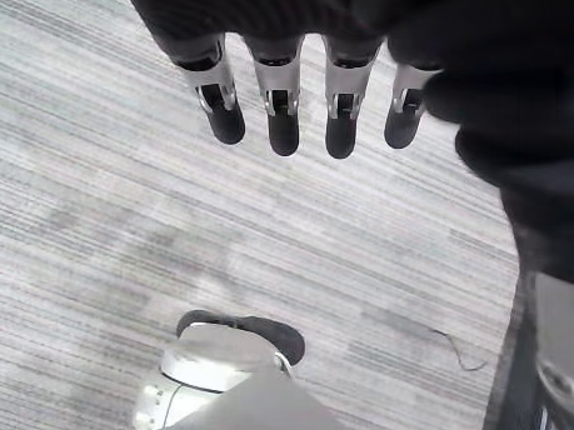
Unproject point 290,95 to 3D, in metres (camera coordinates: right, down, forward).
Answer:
(0.002, -0.049, 0.160)

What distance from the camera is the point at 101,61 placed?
0.607m

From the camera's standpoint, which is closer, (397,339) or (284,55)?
(284,55)

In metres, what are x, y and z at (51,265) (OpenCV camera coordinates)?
(-0.311, 0.069, 0.542)

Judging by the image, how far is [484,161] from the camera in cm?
6.6

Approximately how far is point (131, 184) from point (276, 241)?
8.75 inches

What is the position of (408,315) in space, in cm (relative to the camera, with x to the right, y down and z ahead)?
(19.3, 16.0, 57.8)

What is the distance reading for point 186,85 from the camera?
61.3 cm

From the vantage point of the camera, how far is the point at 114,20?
62.2 cm

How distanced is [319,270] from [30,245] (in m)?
0.394

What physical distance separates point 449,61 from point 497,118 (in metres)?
0.012

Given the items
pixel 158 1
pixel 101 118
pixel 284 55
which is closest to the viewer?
pixel 158 1

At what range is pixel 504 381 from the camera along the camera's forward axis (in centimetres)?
56.9

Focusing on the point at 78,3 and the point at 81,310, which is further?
the point at 78,3

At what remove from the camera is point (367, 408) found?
1.784 ft

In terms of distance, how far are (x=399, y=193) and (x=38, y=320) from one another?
0.546 m

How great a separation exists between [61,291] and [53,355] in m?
0.082

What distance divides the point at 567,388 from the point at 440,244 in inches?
22.40

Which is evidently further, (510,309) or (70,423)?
(510,309)

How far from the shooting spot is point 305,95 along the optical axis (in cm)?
63.2

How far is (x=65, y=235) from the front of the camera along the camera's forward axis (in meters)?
0.553

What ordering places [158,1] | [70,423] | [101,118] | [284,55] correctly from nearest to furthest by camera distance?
[158,1] < [284,55] < [70,423] < [101,118]

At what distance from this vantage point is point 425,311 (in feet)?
1.907
